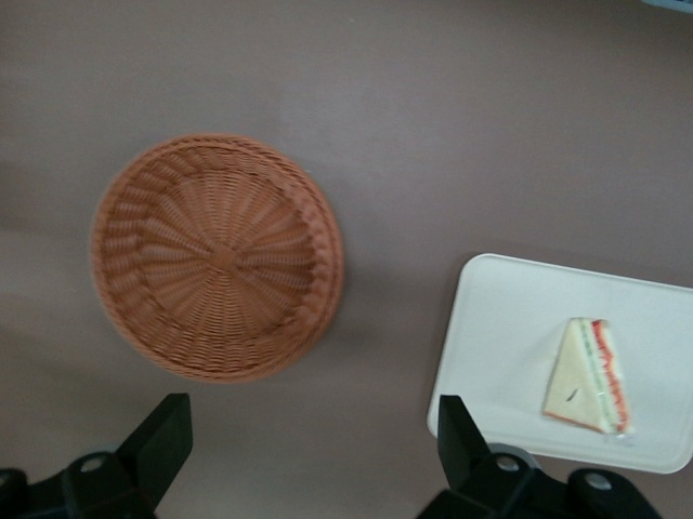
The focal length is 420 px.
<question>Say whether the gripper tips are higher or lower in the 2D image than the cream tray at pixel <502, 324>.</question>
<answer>lower</answer>
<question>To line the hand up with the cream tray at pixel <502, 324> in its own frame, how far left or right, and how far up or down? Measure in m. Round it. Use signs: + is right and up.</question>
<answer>0.22, -0.09</answer>
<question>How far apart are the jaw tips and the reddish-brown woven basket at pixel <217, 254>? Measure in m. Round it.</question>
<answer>0.39</answer>
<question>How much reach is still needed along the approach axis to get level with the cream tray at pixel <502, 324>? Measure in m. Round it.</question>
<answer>0.38</answer>
